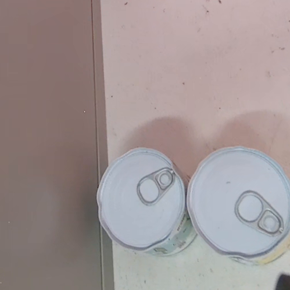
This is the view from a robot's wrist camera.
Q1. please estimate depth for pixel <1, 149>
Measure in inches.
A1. About 9.7 in.

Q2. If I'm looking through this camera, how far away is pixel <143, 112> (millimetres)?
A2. Somewhere near 412 mm.

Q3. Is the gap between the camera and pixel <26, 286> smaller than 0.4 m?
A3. Yes.

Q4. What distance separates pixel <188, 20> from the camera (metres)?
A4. Somewhere near 0.423 m.

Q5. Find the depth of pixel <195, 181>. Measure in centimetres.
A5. Close to 31.2 cm.

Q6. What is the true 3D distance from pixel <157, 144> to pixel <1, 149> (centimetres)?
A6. It's about 18.3 cm.

